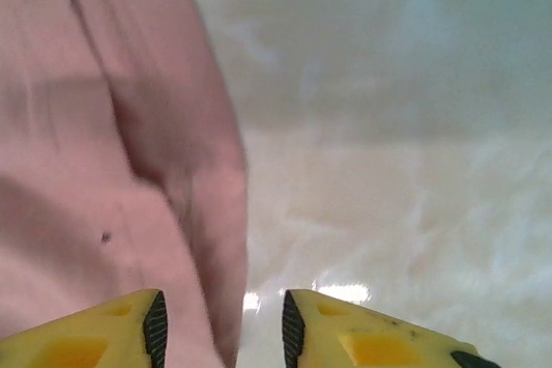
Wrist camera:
The shirt at 16,162 right of the gripper? (yes/no) No.
how far forward along the gripper's axis is the shirt at 16,162 relative to the finger tips
In cm, please. Answer in a sentence. Ignoring sideways offset, the shirt at 16,162 is ahead of the fingertips along the gripper's pointing direction by 5.6 centimeters.
